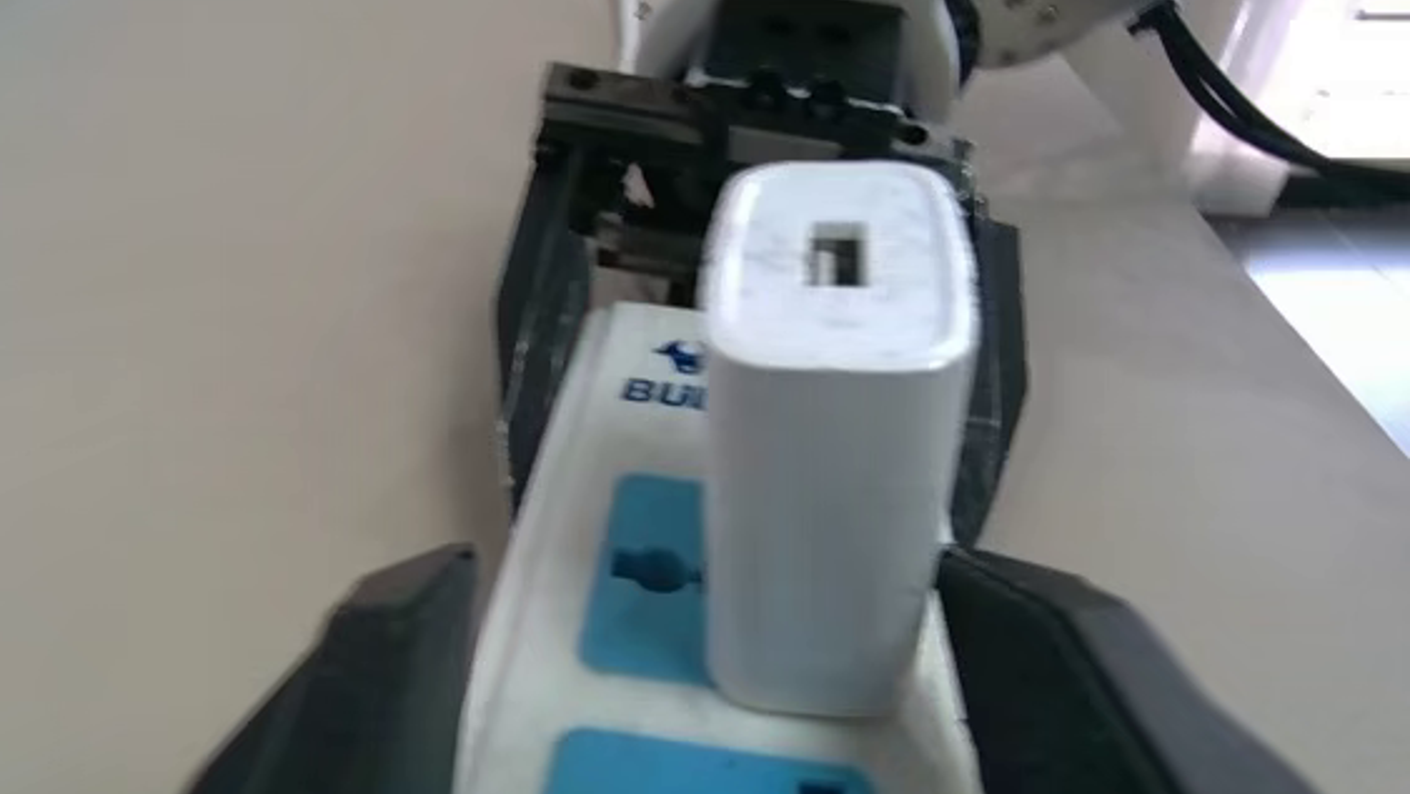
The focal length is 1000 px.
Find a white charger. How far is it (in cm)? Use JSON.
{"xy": [840, 264], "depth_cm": 9.8}
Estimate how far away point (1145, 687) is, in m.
0.073
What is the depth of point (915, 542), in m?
0.093
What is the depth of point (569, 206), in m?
0.173
